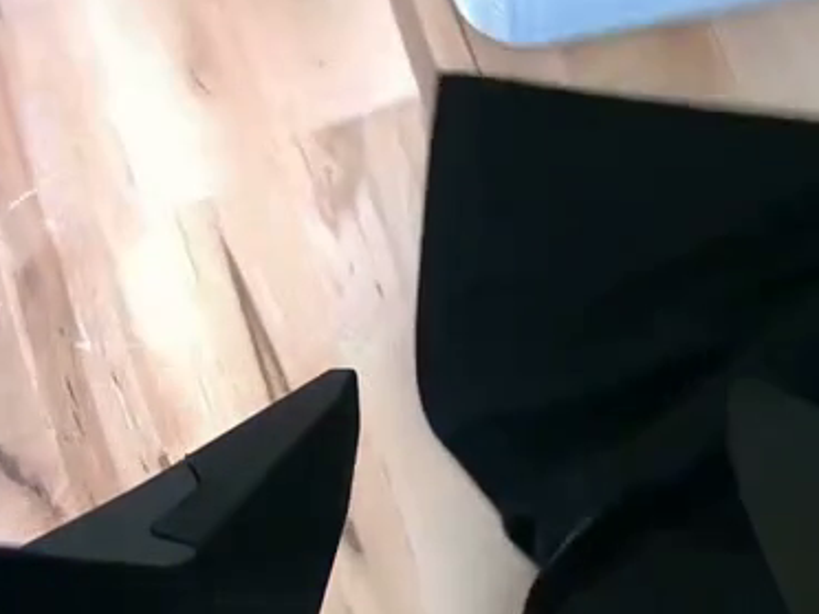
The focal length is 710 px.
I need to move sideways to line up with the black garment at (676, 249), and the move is 2in to the right.
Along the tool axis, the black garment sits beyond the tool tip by 4in.
